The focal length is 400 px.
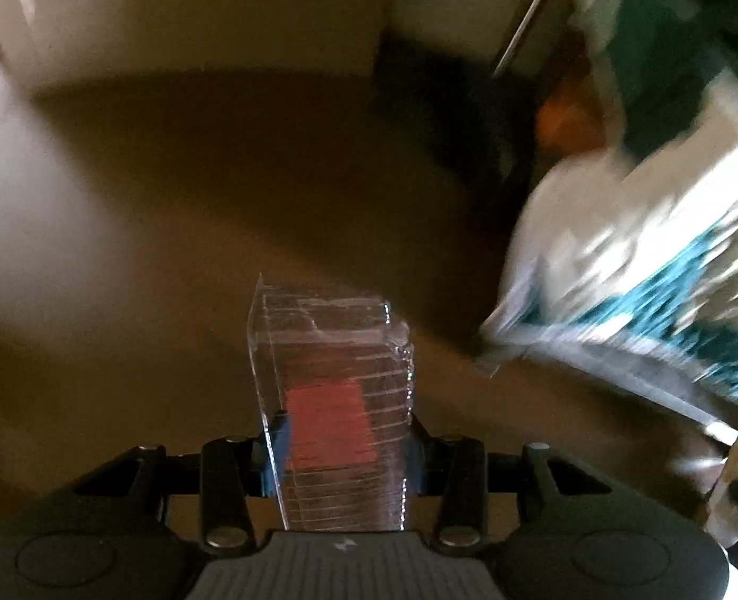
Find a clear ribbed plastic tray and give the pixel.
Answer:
(332,396)

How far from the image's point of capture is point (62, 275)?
42.6 cm

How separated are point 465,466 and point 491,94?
580mm

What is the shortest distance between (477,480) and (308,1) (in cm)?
63.0

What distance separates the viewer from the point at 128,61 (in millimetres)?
531

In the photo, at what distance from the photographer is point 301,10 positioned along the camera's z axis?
0.478m

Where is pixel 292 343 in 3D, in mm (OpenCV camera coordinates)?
(-24, 14, 123)

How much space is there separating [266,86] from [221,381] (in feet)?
1.611

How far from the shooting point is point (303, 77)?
1.980 feet

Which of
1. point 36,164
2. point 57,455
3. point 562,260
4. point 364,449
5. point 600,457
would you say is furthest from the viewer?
point 36,164

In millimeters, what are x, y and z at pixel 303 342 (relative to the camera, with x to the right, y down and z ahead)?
(-21, 13, 123)

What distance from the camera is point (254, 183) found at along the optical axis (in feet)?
1.680

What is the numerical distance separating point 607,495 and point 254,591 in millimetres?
69

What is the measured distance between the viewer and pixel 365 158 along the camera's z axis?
1.814ft

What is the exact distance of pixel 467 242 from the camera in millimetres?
523

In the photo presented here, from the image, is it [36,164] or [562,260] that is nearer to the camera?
[562,260]

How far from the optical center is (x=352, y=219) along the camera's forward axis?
20.07 inches

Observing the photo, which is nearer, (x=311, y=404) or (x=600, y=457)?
(x=311, y=404)

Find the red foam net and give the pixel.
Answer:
(330, 430)
